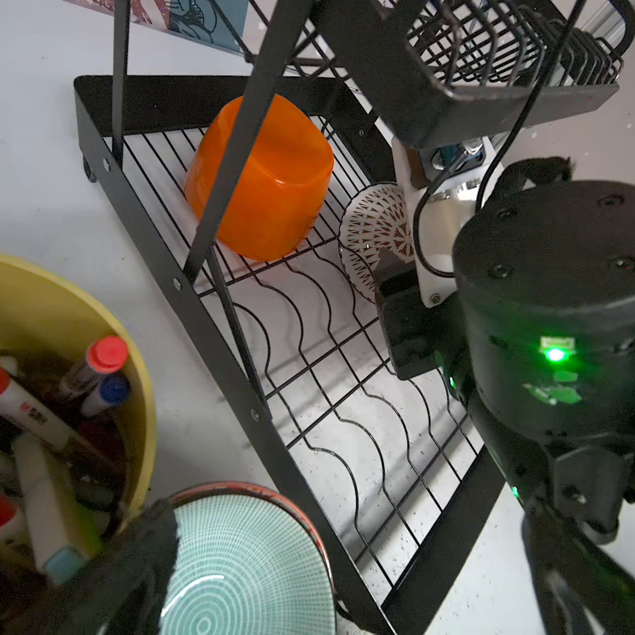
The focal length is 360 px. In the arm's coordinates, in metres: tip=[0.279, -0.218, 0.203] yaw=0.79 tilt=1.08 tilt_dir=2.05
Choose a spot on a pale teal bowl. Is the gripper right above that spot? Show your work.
Pale teal bowl: at (237, 577)
Where the gripper would land: (229, 527)
Gap right in the picture ≈ 0.015 m
Gap up in the picture ≈ -0.022 m
Picture right, in the arm's axes = (cos(yaw), sin(yaw)) = (cos(0.79), sin(0.79)) = (0.704, 0.710)
Picture up, in the arm's axes = (-sin(yaw), cos(yaw)) = (-0.710, 0.704)
Move = gap right × picture right + gap up × picture up = 0.015 × (0.704, 0.710) + (-0.022) × (-0.710, 0.704) = (0.026, -0.005) m
New position = tip + move = (0.279, -0.218) + (0.026, -0.005) = (0.305, -0.223) m
Distance to move = √(0.026² + (-0.005)²) = 0.026 m
Lined up (within 0.02 m)? 0.026 ≥ 0.02, so no
